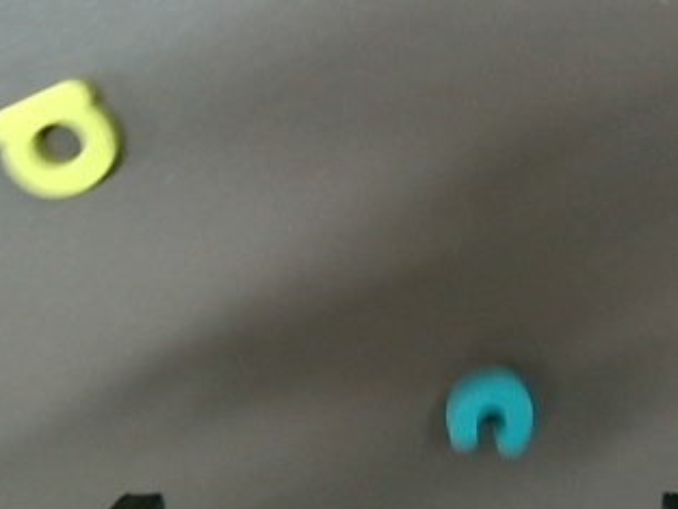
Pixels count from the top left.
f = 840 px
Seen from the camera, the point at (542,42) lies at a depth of 8.6 inches.
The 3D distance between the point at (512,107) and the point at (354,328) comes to 3.0 inches.
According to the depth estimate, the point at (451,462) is 10.0 inches from the camera.
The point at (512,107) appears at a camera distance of 8.8 inches.
